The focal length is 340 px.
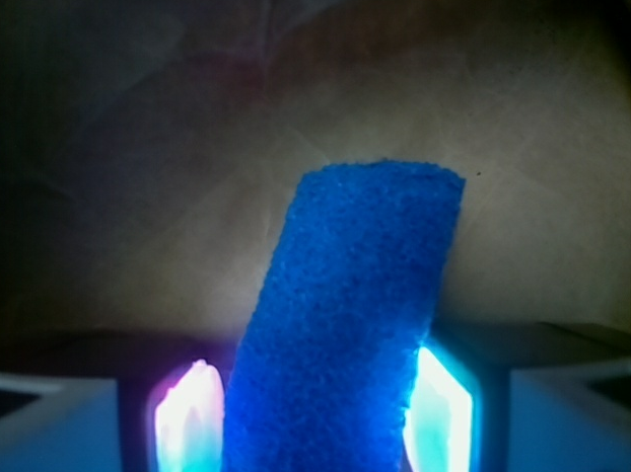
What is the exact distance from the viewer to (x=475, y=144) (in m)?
0.07

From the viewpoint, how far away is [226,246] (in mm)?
74

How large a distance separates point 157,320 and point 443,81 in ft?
0.28

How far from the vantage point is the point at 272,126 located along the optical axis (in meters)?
0.08

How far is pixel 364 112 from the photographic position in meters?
0.08

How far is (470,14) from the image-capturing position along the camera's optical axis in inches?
3.05

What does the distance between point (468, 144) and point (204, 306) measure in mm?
68

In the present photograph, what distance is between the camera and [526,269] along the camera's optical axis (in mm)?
67

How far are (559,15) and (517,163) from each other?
42 mm

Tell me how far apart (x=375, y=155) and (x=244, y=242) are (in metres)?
0.04

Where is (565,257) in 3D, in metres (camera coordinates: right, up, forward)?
(0.050, -0.004, 0.066)

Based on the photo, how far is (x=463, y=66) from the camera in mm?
76

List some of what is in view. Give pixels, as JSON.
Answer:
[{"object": "blue sponge", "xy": [344, 326]}]

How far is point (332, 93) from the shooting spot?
7.8 cm

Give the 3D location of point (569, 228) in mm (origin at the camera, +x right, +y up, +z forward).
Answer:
(52, 2, 67)
